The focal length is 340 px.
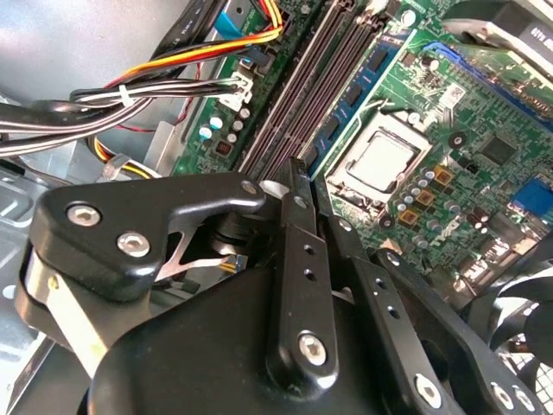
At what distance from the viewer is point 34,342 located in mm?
119

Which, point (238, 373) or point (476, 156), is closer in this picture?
point (238, 373)

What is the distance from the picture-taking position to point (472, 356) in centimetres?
8.8

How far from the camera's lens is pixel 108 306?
0.070m

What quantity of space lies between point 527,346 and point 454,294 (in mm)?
80

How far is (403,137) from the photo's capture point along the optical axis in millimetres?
220

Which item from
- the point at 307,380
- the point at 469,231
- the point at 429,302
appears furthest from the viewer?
the point at 469,231

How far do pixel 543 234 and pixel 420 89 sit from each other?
0.386 ft

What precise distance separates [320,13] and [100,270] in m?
0.171

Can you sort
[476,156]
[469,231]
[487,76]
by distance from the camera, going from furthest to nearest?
[469,231], [476,156], [487,76]

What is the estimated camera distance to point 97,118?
158mm

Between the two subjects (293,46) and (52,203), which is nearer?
(52,203)

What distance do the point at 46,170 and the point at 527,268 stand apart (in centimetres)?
28.3

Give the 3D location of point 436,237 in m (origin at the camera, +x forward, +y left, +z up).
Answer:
(0.266, -0.126, -0.025)

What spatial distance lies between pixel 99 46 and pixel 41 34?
1.34 inches

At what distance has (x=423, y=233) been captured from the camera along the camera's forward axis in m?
0.264

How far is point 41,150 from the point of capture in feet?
0.507

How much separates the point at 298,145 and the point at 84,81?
14.5 centimetres

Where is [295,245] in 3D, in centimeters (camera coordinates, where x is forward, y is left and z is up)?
(9.6, -0.6, -1.1)

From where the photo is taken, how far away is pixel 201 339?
0.066 meters

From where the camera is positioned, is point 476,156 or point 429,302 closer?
point 429,302

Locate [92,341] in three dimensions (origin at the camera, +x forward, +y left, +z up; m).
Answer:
(0.065, 0.035, -0.026)

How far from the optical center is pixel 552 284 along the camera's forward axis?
0.643ft
